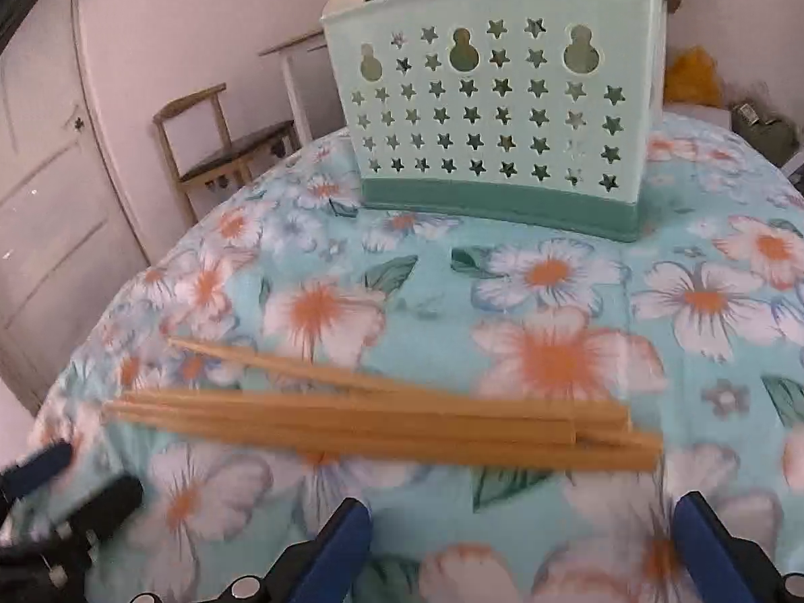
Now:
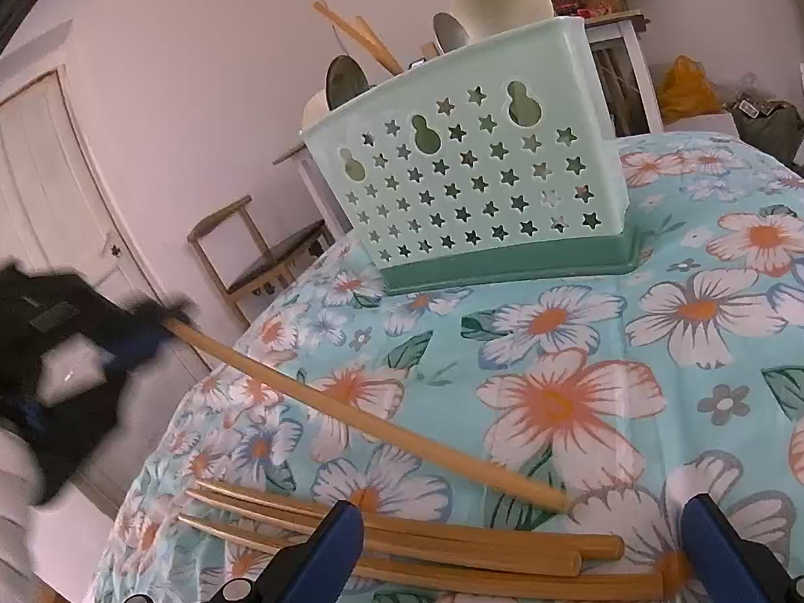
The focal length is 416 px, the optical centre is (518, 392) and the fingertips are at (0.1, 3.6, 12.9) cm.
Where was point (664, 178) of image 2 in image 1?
[677, 160]
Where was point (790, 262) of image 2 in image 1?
[794, 280]
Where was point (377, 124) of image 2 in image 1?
[413, 28]
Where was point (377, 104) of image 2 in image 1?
[421, 7]
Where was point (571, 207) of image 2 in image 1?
[592, 164]
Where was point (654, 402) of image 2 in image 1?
[656, 380]
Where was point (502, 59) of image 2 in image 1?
[576, 0]
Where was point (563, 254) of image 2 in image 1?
[568, 207]
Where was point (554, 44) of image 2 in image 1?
[638, 3]
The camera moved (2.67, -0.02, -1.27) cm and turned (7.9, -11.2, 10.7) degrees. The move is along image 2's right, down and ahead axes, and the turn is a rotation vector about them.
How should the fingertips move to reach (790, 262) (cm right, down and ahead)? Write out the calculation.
Match in image 1: (794, 280)
Lens distortion: large, but it has little effect on this depth
Without the rotation = (794, 280) rotated by (-7.9, 11.2, -10.7) degrees = (890, 264)
Parallax in x = 890 − 790 = 100 px
Pixels from centre = 890 − 518 = 372 px
Depth = (focal length × move right − pixels from centre × move ahead) ÷ parallax = (416 × 2.67 − 372 × (-1.27)) ÷ 100 = (1110.72 − (-472.44)) ÷ 100 = 1583.16 ÷ 100 = 15.8 cm
Right of the camera ≈ 12.8 cm
Down from the camera ≈ -6.1 cm
From the fingertips = (right, down, depth) − fingertips = (12.8, -6.1, 15.8) − (0.1, 3.6, 12.9) = (12.7, -9.7, 2.9) cm
Between the fingers? no
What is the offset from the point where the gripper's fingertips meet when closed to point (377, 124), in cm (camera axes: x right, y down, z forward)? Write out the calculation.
Match in image 1: (413, 28)
Lens distortion: too large to triangulate
Depth by eye ≈ 18.9 cm
Right of the camera ≈ -7.9 cm
Down from the camera ≈ -15.1 cm
From the fingertips = (right, down, depth) − fingertips = (-7.9, -15.1, 18.9) − (0.1, 3.6, 12.9) = (-8.0, -18.7, 6.0) cm
Between the fingers? no
